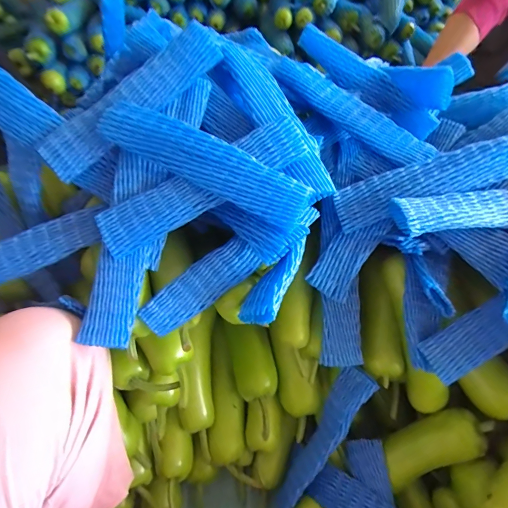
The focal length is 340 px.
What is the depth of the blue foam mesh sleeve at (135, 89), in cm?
41.7
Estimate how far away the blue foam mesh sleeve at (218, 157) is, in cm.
37.3
